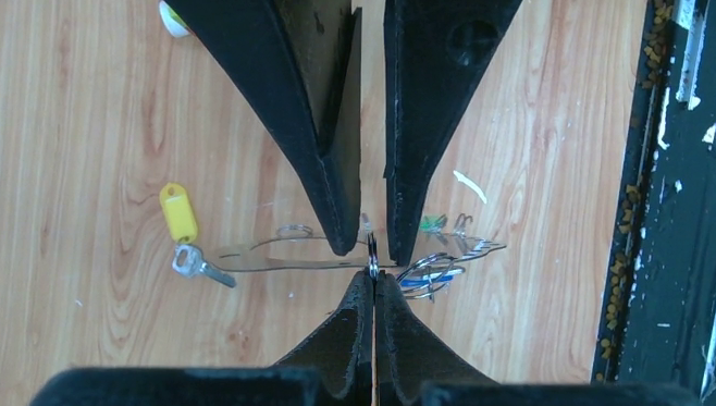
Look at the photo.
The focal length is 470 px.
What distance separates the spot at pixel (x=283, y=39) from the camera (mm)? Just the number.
80
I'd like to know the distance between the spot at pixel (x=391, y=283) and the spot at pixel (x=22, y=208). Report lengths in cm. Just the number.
38.1
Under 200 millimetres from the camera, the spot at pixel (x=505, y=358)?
No
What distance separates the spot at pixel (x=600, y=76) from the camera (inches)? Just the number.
13.6
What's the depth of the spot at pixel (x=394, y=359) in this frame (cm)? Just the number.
8.0
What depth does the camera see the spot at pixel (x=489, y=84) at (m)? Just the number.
0.353
